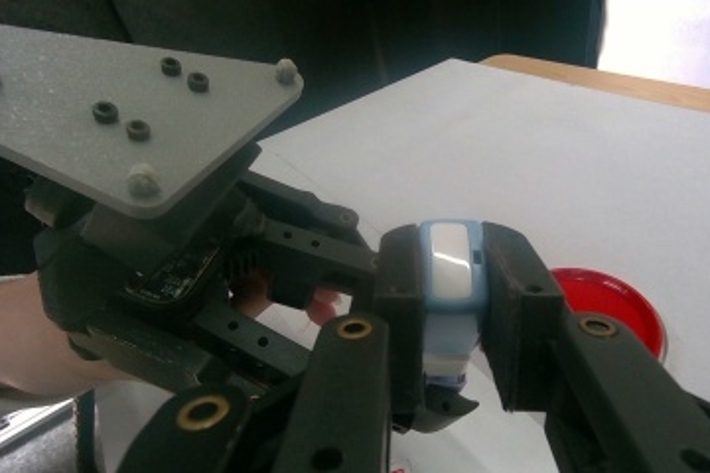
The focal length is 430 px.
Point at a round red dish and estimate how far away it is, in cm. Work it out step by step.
Pixel: (596, 292)
Edges: (555, 270), (662, 333)
Span in pixels = √((662 − 555)² + (333 − 270)²) = 124 px
True span ≈ 6.0 cm
Depth = focal length × true span ÷ span in pixels = 430 × 6.0 ÷ 124 = 20.8 cm
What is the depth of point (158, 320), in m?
0.119
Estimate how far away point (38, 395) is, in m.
0.155
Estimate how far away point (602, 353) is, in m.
0.064
